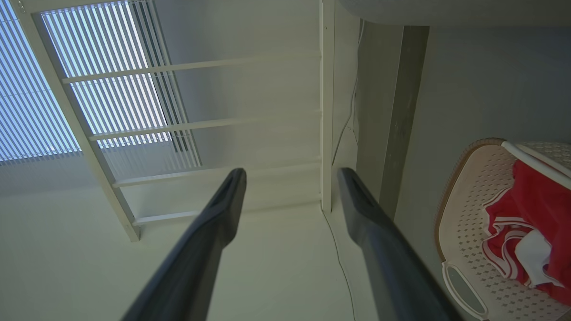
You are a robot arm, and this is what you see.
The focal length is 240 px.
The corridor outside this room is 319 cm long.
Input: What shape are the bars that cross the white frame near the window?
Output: The bars are long, thin and straight.
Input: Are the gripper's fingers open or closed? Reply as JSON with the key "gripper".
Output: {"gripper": "open"}
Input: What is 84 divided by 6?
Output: 84 divided by 6 is 14.
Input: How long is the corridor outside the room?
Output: 319 cm
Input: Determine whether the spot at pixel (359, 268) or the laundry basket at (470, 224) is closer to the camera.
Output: The laundry basket at (470, 224) is nearer.
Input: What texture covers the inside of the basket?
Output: Many small holes
